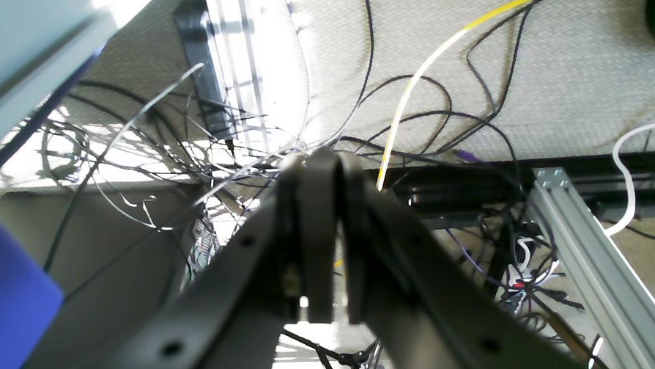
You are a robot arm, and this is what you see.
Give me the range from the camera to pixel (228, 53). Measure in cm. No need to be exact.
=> 59 centimetres.
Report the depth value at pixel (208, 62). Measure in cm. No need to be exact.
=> 59 centimetres.
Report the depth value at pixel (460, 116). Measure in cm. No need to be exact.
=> 73 centimetres.
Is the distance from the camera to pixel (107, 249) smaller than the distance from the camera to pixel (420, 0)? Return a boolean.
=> False
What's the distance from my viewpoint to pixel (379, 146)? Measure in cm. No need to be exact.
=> 77 centimetres.
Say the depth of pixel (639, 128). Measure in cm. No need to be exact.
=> 74 centimetres.
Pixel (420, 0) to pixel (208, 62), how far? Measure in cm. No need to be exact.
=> 32 centimetres.
